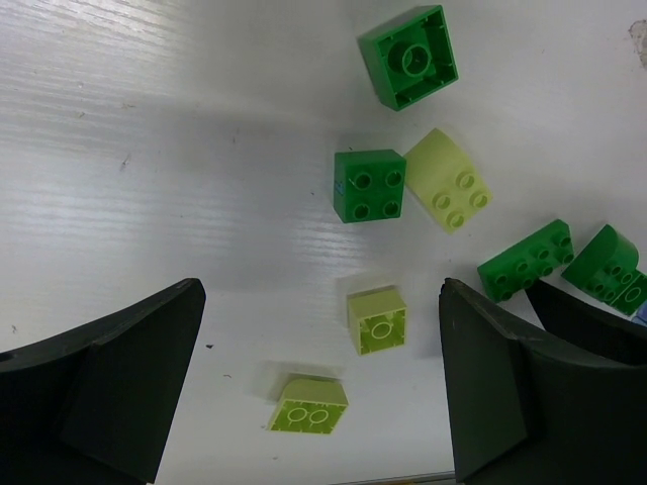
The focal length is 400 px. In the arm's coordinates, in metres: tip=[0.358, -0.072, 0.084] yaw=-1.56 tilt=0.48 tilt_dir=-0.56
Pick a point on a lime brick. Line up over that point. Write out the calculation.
Lime brick: at (443, 179)
Where the gripper would land: (276, 217)
Offset right in the image ≈ 0.084 m
Offset up in the image ≈ 0.020 m
Image right, in the arm's axes = (cos(yaw), sin(yaw)) = (cos(-1.56), sin(-1.56)) = (0.011, -1.000)
Image up, in the arm's axes = (-sin(yaw), cos(yaw)) = (1.000, 0.011)
Move = offset right × image right + offset up × image up = 0.084 × (0.011, -1.000) + 0.020 × (1.000, 0.011) = (0.021, -0.084) m
Target = tip + move = (0.358, -0.072) + (0.021, -0.084) = (0.379, -0.156) m
Length of the move = √(0.021² + (-0.084)²) = 0.087 m
Already lined up (within 0.02 m)? 0.087 ≥ 0.02, so no
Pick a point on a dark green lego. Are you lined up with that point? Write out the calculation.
Dark green lego: at (369, 177)
Where the gripper would land: (276, 217)
Offset right in the image ≈ 0.042 m
Offset up in the image ≈ 0.026 m
Image right, in the arm's axes = (cos(yaw), sin(yaw)) = (cos(-1.56), sin(-1.56)) = (0.011, -1.000)
Image up, in the arm's axes = (-sin(yaw), cos(yaw)) = (1.000, 0.011)
Move = offset right × image right + offset up × image up = 0.042 × (0.011, -1.000) + 0.026 × (1.000, 0.011) = (0.026, -0.042) m
Target = tip + move = (0.358, -0.072) + (0.026, -0.042) = (0.384, -0.114) m
Length of the move = √(0.026² + (-0.042)²) = 0.049 m
Lined up (within 0.02 m)? 0.049 ≥ 0.02, so no
